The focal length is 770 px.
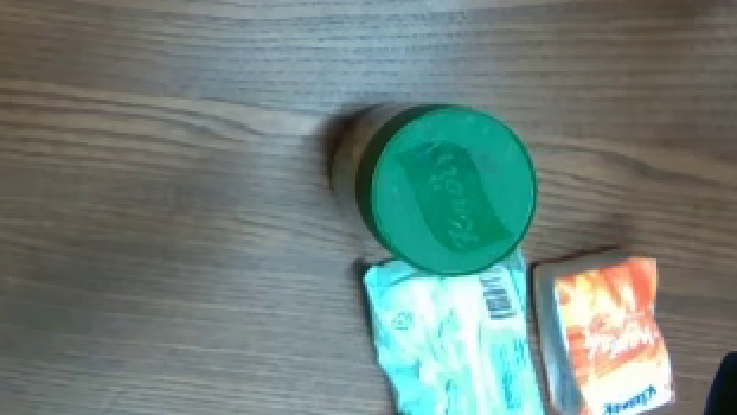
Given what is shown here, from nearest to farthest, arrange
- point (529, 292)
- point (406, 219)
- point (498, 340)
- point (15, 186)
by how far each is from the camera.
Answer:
point (406, 219) < point (15, 186) < point (498, 340) < point (529, 292)

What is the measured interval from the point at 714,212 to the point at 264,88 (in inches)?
9.34

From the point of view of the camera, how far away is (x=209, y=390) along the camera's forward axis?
1.253 ft

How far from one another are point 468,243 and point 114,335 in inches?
7.01

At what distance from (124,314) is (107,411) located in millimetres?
49

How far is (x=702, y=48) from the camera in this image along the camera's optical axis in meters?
0.41

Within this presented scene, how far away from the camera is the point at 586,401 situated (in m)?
0.39

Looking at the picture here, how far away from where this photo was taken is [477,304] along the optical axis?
0.38 metres

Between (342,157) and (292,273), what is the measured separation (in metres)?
0.07

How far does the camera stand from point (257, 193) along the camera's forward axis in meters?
0.37

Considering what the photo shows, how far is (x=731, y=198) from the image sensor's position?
1.393 ft

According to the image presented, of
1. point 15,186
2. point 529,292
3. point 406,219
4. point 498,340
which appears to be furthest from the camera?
point 529,292

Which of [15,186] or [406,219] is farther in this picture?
[15,186]

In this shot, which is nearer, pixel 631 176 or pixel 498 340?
pixel 498 340

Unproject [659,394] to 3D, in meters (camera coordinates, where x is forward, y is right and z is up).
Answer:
(0.401, 0.135, -0.087)

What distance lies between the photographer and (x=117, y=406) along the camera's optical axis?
0.37 meters

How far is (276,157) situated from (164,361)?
114mm

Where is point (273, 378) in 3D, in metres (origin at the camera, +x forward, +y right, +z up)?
(0.388, -0.048, -0.084)

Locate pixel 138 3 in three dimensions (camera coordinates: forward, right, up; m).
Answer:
(0.348, -0.109, 0.096)

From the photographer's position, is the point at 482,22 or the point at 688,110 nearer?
the point at 482,22

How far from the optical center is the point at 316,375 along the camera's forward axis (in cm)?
39.2

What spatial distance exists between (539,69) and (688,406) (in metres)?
0.19

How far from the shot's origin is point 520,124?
39.6 centimetres
